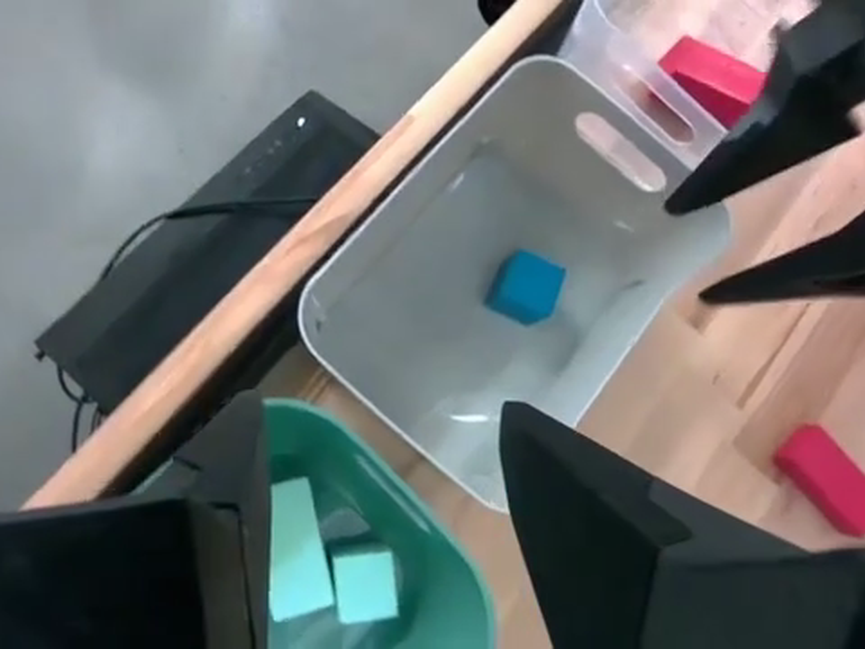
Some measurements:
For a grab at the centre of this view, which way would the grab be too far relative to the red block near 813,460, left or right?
left
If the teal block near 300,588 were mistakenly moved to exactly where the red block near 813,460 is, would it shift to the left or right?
right
